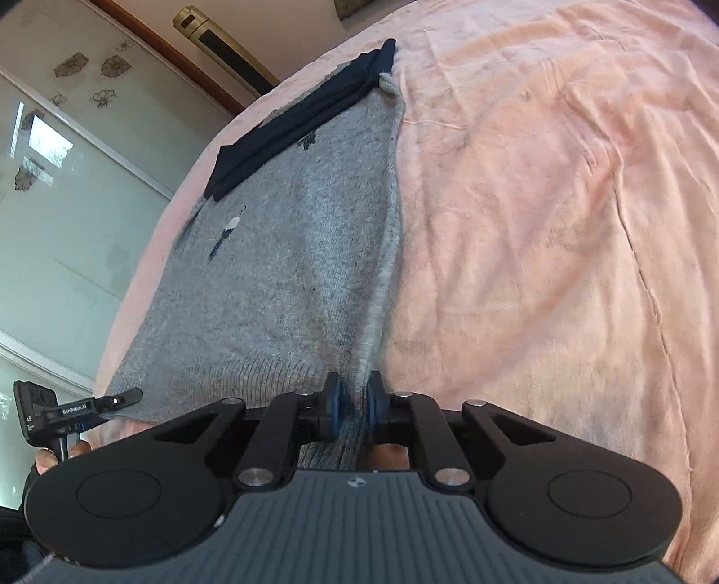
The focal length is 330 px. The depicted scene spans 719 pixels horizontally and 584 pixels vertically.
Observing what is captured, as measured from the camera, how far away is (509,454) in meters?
0.060

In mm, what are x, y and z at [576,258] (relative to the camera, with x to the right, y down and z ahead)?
(94, -18, 119)

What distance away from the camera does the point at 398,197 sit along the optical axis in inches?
8.13

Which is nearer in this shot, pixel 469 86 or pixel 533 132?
pixel 533 132

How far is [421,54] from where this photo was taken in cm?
31.4

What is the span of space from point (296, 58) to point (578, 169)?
163.1 centimetres

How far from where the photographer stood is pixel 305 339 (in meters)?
0.200

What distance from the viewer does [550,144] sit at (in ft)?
0.491

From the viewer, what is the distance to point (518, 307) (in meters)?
0.128

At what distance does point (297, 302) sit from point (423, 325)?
9.9 centimetres

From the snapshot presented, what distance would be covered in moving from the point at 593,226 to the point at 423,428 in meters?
0.118

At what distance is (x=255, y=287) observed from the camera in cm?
26.7

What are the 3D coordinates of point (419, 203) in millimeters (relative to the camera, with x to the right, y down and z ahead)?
(38, -59, 191)

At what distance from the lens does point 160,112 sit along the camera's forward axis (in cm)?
115.0

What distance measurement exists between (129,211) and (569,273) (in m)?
1.259

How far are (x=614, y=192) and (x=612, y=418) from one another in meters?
0.101

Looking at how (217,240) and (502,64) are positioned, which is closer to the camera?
(502,64)

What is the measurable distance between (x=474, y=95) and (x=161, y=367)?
0.397 meters

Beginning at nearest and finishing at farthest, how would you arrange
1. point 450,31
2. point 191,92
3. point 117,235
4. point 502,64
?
point 502,64 < point 450,31 < point 117,235 < point 191,92

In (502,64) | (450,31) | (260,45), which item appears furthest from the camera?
(260,45)

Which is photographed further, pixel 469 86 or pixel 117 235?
pixel 117 235

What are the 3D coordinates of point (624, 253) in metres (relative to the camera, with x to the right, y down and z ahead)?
(0.109, -0.020, 0.102)

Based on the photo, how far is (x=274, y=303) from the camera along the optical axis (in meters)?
0.239
